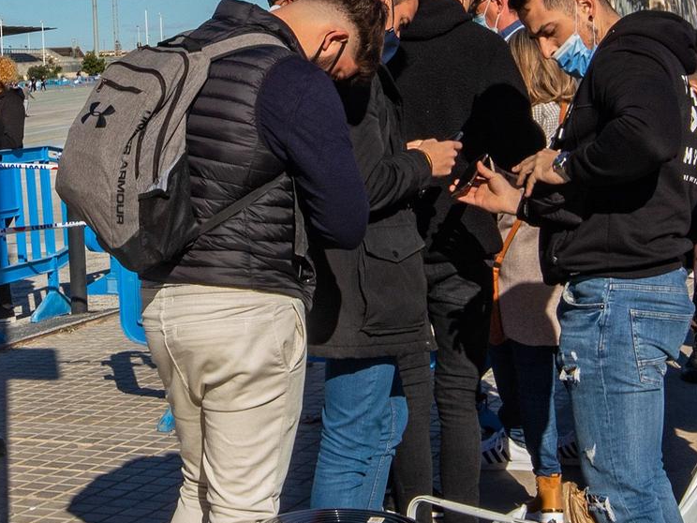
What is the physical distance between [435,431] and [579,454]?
316 centimetres

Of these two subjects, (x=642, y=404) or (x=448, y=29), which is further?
(x=448, y=29)

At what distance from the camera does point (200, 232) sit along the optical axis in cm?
376

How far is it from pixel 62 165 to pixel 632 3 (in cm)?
1417

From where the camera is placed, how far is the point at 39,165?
11.3 meters

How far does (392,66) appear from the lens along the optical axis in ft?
17.6

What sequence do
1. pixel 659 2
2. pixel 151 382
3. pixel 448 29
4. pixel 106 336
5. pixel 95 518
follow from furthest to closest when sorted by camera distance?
1. pixel 659 2
2. pixel 106 336
3. pixel 151 382
4. pixel 95 518
5. pixel 448 29

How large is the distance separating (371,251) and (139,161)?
110 cm

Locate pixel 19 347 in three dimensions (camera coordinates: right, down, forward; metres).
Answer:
(-2.22, 0.58, 10.40)

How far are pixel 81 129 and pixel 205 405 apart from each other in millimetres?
757

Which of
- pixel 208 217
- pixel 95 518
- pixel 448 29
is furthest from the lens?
pixel 95 518

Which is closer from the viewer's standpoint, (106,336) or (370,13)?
(370,13)

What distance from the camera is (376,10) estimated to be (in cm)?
418

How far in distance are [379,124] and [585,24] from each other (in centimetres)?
68

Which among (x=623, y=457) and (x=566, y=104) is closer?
(x=623, y=457)

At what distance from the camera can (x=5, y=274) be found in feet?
35.0

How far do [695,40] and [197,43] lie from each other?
240 cm

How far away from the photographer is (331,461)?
4.62m

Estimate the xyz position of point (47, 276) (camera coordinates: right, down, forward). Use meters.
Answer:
(-2.33, 0.11, 11.98)

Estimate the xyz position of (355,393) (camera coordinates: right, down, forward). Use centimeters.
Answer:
(2, 39, 462)

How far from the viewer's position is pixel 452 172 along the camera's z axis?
15.6ft

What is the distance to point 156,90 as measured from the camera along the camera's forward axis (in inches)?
148

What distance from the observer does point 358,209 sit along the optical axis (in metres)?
3.80
